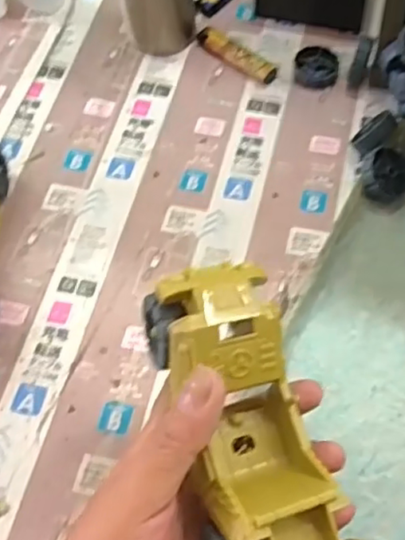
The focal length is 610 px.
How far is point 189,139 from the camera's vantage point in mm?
504

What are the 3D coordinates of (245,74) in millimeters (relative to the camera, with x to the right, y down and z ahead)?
(37, -167, 528)

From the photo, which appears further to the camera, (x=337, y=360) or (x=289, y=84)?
(x=289, y=84)

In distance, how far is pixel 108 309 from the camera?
0.443m

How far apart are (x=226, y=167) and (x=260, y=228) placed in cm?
6.3

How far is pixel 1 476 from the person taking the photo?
39.8 cm

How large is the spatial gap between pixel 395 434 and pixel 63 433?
8.29 inches

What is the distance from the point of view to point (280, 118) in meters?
0.506

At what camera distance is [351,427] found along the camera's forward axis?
376 millimetres

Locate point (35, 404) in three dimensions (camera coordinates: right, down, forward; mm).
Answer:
(-108, 88, 417)

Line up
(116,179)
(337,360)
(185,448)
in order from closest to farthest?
(185,448) → (337,360) → (116,179)

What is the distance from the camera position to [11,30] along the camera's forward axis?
0.584m

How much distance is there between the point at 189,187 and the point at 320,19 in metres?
0.195

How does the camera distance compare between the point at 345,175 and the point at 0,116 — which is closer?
the point at 345,175

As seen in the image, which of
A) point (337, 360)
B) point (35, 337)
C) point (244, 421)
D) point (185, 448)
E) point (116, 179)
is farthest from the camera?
point (116, 179)

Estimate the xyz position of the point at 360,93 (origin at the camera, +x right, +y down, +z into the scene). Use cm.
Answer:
(13.4, -14.9, 50.9)

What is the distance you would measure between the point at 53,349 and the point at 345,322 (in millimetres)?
200

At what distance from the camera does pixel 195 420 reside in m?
0.262

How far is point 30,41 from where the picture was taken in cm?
57.2

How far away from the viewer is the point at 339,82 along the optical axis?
20.29 inches

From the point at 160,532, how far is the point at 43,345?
0.208 m

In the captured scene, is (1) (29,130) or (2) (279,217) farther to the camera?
(1) (29,130)

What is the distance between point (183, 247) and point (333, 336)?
131 millimetres
